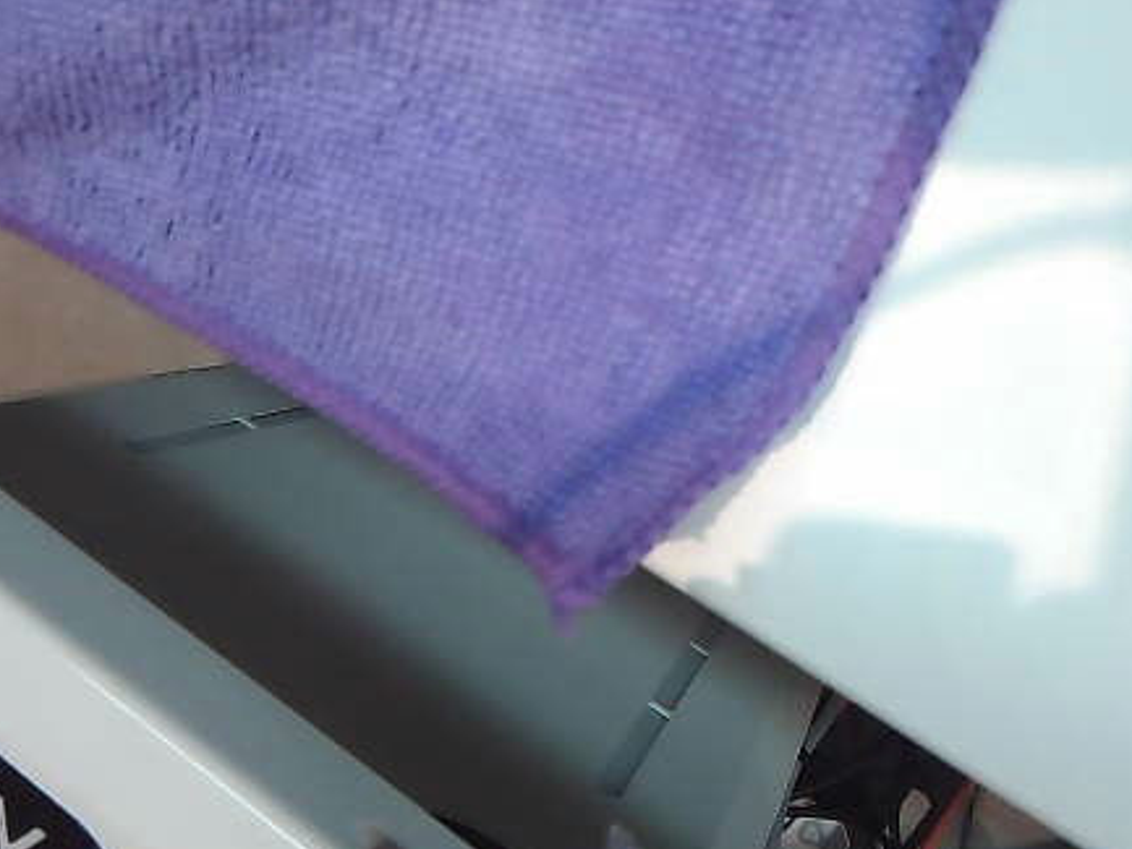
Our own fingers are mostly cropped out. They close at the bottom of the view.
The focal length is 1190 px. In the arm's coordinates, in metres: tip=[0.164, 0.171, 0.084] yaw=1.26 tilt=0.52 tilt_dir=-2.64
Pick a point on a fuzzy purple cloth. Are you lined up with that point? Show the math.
Fuzzy purple cloth: at (505, 97)
Spot straight below the gripper: (738, 597)
Error right in the image ~ -0.030 m
Error up in the image ~ 0.061 m
Image right, in the arm's axes = (cos(yaw), sin(yaw)) = (cos(1.26), sin(1.26)) = (0.306, 0.952)
Image up, in the arm's axes = (-sin(yaw), cos(yaw)) = (-0.952, 0.306)
Move = error right * image right + error up * image up = -0.030 * (0.306, 0.952) + 0.061 * (-0.952, 0.306) = (-0.067, -0.010) m
Target = tip + move = (0.164, 0.171) + (-0.067, -0.010) = (0.097, 0.161) m
Length of the move = sqrt((-0.067)**2 + (-0.010)**2) = 0.068 m
Lined up (within 0.02 m)? 0.068 >= 0.02, so no
